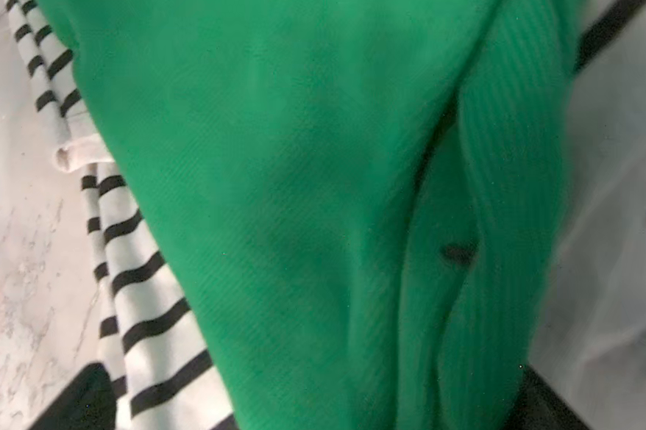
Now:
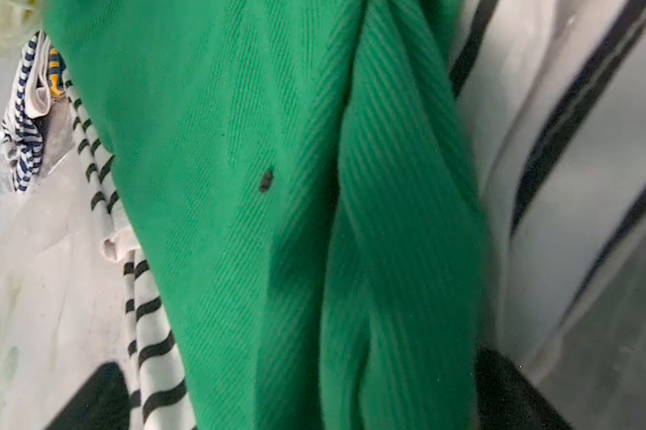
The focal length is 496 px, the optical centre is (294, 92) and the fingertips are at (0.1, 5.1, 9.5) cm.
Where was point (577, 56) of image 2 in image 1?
out of view
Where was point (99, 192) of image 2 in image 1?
[49, 91]
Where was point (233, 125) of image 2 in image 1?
[273, 47]
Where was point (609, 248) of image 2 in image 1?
out of view
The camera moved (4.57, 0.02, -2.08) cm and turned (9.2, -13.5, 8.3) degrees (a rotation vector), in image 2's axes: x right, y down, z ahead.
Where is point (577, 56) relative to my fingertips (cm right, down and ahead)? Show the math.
Match in image 1: out of view, so can't triangulate
Estimated depth ≈ 8.0 cm
Right of the camera = (x - centre x) × depth / focal length = (577 - 294) × 8.0 / 496 = 4.6 cm
Down from the camera = (y - centre y) × depth / focal length = (56 - 92) × 8.0 / 496 = -0.6 cm
From the fingertips = (right, down, depth) - fingertips = (4.6, -0.6, 8.0) - (0.1, 5.1, 9.5) = (4.5, -5.7, -1.5) cm
Between the fingers? no
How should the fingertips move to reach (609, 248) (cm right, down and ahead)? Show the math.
Match in image 1: out of view, so can't triangulate
Estimated depth ≈ 8.1 cm
Right of the camera ≈ 5.2 cm
Down from the camera ≈ 2.4 cm
From the fingertips = (right, down, depth) - fingertips = (5.2, 2.4, 8.1) - (0.1, 5.1, 9.5) = (5.1, -2.7, -1.4) cm
Between the fingers? no
